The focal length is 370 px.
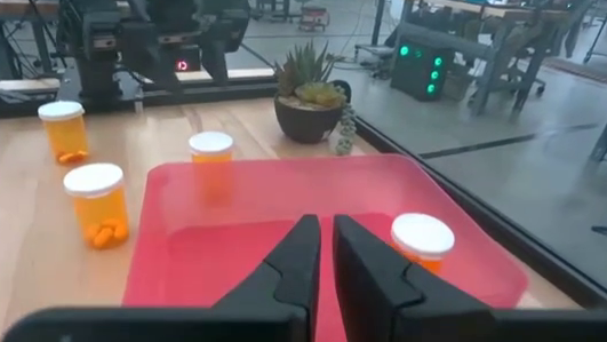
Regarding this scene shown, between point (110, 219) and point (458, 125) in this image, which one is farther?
point (458, 125)

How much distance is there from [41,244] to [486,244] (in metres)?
0.372

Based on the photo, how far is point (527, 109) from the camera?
360.0 cm

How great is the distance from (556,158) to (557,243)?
1121mm

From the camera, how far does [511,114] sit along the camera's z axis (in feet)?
11.170

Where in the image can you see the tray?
(237, 238)

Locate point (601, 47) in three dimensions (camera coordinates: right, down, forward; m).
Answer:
(3.449, -1.428, 4.340)

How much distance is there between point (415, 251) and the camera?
0.869ft

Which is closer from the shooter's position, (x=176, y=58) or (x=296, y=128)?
(x=176, y=58)

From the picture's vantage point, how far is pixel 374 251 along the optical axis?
0.080 meters

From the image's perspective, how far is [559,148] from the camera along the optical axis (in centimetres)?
286.0

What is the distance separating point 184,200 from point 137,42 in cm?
18.4

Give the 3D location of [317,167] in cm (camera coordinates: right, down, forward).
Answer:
(1.3, -0.3, 37.0)

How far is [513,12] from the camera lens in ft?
10.115

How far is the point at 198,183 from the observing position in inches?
13.28

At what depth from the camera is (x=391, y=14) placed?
13.626 feet

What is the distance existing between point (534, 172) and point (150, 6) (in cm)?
268.6

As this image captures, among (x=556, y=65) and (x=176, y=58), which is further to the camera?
(x=556, y=65)
